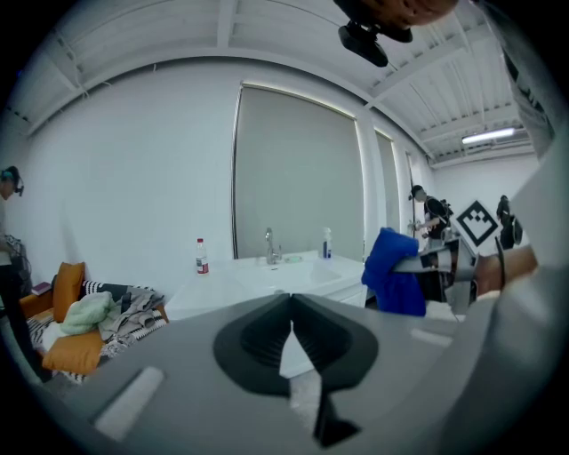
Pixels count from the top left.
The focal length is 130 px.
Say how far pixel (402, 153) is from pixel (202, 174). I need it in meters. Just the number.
3.06
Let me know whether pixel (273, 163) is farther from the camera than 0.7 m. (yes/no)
Yes
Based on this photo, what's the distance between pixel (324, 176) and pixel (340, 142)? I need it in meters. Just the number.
0.57
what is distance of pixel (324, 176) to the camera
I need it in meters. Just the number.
1.31
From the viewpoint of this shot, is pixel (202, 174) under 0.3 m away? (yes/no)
No
